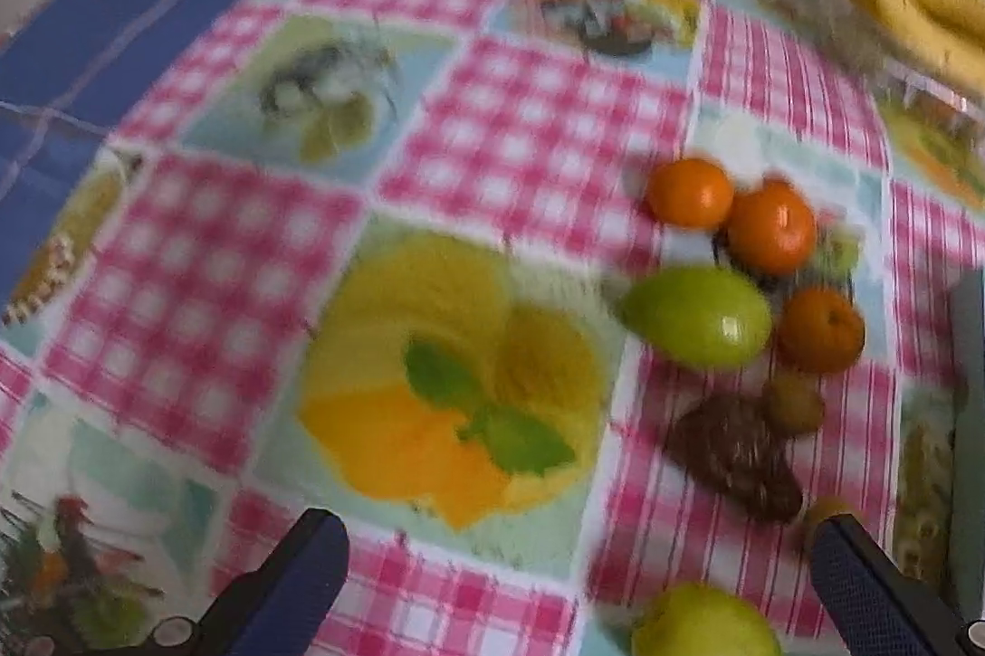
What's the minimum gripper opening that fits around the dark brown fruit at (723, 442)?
0.028 m
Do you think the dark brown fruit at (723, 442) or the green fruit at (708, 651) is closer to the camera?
the green fruit
